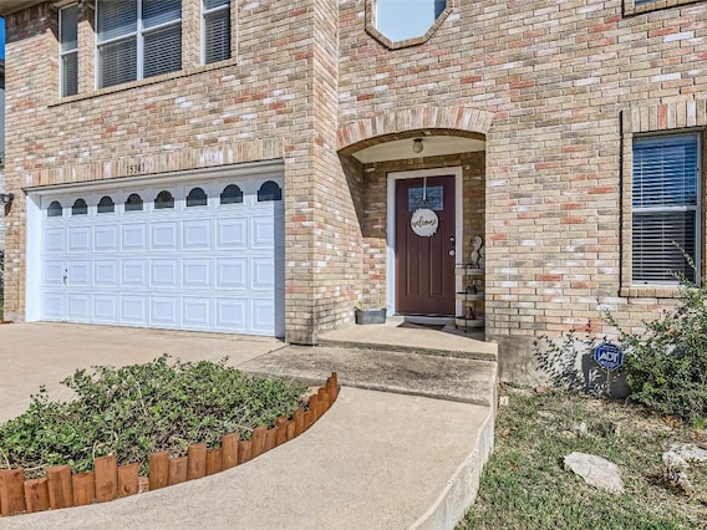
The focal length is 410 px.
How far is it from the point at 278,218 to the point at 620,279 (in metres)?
4.08

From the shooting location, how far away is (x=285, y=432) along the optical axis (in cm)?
254

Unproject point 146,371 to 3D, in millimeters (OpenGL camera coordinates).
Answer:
(-1412, -727, -2822)

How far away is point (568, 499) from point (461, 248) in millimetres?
3855

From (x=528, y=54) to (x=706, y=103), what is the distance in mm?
1796

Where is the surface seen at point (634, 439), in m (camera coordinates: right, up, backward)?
(2.20, -1.37, -3.19)

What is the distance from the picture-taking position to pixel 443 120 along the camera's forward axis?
4901 mm

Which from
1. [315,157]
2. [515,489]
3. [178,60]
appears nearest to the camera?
[515,489]

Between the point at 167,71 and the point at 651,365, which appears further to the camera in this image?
the point at 167,71

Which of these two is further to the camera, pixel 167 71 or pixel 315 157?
pixel 167 71

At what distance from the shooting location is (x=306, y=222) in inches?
199

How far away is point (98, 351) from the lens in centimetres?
506

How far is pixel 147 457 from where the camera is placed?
2276 mm

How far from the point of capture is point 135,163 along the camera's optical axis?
19.9ft

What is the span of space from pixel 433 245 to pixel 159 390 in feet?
14.3

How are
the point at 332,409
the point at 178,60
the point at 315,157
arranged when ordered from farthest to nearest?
the point at 178,60, the point at 315,157, the point at 332,409

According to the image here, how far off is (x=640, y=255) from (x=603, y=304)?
66 centimetres

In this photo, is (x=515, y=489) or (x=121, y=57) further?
(x=121, y=57)

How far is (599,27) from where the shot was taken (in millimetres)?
4355

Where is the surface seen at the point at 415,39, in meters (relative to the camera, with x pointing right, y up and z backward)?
(0.77, 2.82, -5.13)

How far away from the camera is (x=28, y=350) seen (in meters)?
5.08

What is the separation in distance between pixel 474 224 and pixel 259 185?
3.06 meters

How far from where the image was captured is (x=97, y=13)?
22.1 ft
